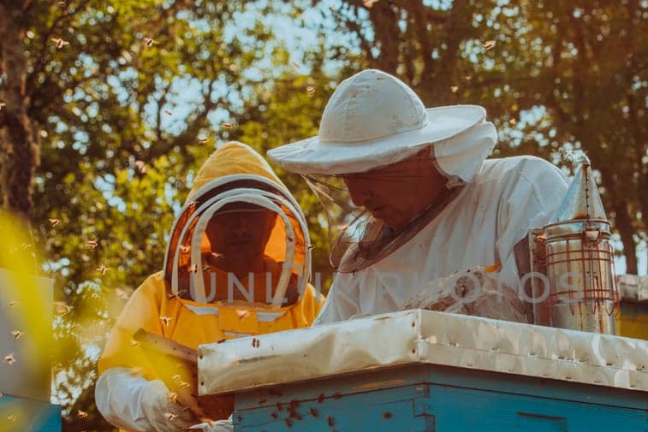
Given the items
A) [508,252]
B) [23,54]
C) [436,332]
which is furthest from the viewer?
[23,54]

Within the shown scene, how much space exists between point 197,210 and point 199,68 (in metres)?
11.5

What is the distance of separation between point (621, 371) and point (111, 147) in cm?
1293

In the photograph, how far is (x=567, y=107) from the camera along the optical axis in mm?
12883

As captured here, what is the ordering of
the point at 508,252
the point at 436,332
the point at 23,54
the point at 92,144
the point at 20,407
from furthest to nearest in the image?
the point at 92,144 > the point at 23,54 > the point at 20,407 > the point at 508,252 > the point at 436,332

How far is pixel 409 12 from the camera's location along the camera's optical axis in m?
12.3

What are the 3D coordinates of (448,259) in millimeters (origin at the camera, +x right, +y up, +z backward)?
(258, -91, -3265)

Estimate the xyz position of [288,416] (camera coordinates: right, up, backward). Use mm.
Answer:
(-61, -338, -2652)

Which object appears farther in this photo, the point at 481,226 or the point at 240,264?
the point at 240,264

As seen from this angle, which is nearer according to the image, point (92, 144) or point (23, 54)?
point (23, 54)

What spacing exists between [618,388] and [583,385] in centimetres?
8

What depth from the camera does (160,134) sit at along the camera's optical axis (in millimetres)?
15487

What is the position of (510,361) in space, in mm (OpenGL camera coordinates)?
(301, -235, -2526)

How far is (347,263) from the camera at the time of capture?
3486 mm

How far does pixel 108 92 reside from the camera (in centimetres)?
1561

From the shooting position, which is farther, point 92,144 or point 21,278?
point 92,144

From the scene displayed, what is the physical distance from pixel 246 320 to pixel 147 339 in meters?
0.92

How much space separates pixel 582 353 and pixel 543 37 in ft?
35.9

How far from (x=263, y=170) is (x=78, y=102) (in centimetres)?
1094

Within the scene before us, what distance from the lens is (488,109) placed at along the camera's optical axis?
41.0 ft

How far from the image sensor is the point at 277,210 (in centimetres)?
440

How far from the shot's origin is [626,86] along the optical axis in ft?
42.0

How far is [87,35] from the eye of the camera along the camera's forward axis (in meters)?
14.7
